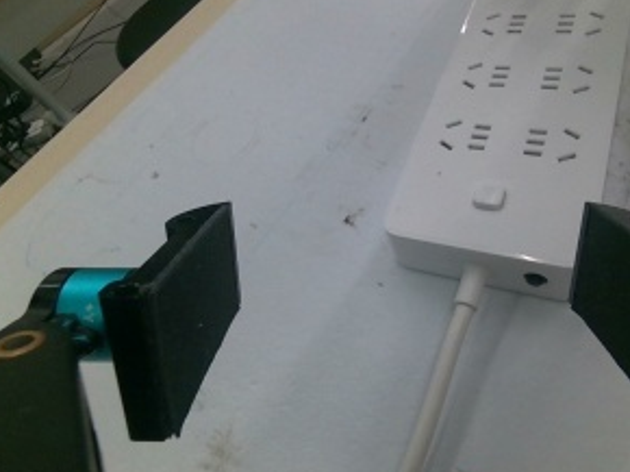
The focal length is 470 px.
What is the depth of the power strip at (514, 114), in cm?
22.1
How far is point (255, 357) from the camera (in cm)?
22.5
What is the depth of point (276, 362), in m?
0.220
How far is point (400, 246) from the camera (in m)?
0.212
